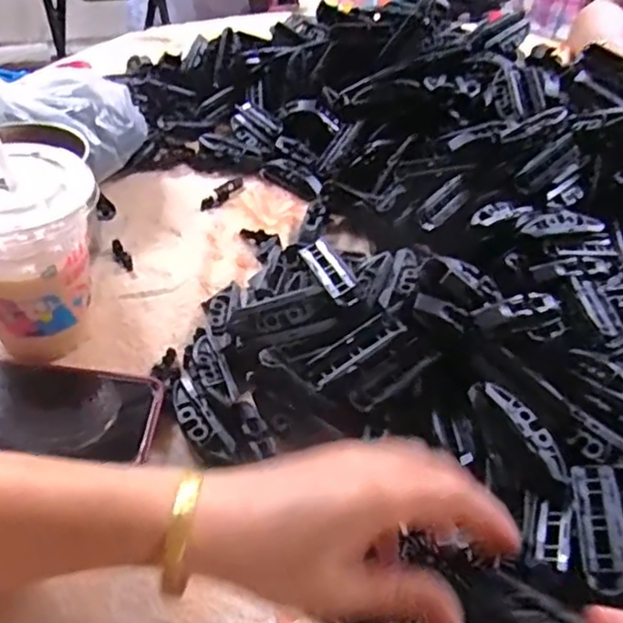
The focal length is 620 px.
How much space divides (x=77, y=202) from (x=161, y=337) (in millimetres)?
123

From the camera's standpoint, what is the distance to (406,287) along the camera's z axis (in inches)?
16.87

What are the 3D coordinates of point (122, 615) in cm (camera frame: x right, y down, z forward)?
(-9.5, 15.3, 30.0)

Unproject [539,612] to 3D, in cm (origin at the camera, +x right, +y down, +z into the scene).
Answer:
(9.3, 12.3, 24.8)

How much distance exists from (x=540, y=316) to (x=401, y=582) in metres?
0.218

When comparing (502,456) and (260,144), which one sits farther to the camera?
(260,144)

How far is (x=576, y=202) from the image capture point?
0.534 meters

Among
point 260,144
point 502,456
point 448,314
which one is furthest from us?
point 260,144

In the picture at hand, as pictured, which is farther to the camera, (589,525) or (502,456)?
(502,456)

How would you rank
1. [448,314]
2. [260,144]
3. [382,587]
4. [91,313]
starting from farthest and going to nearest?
[260,144] → [91,313] → [448,314] → [382,587]

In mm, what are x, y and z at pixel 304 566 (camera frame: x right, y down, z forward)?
(-3, 100, 236)

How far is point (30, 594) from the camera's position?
29.7 cm

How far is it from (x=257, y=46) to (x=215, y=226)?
0.910ft

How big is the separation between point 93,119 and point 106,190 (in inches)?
2.55

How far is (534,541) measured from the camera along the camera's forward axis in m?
0.327

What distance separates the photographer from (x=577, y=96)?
22.41 inches

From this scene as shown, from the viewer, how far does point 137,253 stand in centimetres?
50.8

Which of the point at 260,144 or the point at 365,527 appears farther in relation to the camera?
the point at 260,144

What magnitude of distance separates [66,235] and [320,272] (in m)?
0.166

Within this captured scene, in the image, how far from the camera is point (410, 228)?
50.8 centimetres

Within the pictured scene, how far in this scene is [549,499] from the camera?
349 mm

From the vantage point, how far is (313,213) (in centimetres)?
55.1

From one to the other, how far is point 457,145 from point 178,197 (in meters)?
0.254
